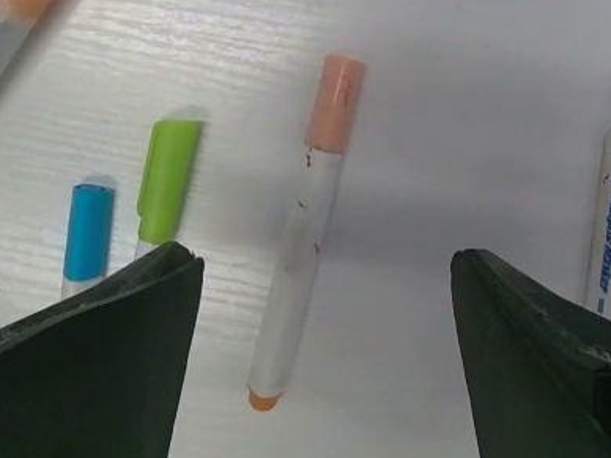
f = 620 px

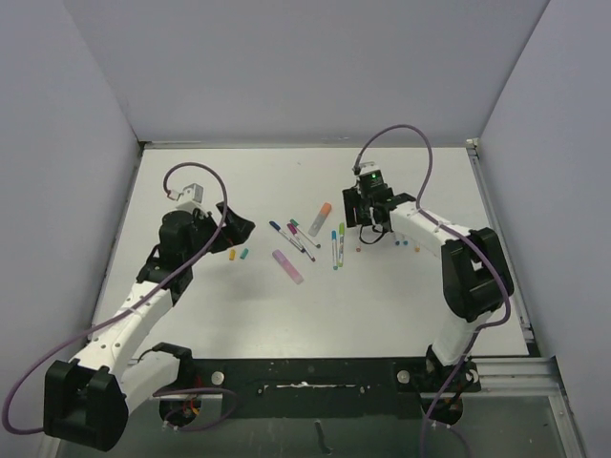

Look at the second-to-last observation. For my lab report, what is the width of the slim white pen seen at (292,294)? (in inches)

Roughly 0.6 in.

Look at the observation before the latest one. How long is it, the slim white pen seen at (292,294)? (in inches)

Roughly 4.9 in.

